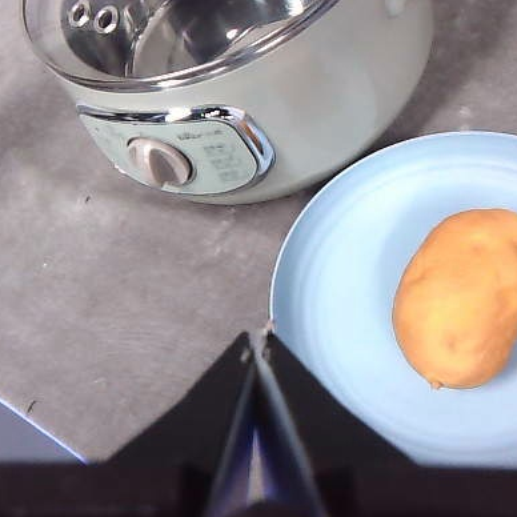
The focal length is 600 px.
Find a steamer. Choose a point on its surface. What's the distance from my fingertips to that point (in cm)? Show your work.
Where the fingertips would meet: pixel (256, 347), depth: about 13.4 cm
Steamer: pixel (233, 60), depth: about 30.2 cm
Ahead = object depth - fingertip depth = 30.2 - 13.4 = 16.8 cm
Right of the fingertips: about -1.2 cm
Down from the fingertips: about -11.2 cm
Total distance = sqrt(ahead^2 + right^2 + down^2) = sqrt(16.8^2 + (-1.2)^2 + (-11.2)^2) = 20.2 cm
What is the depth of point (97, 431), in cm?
37.7
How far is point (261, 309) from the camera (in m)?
0.379
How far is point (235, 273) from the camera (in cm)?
39.8
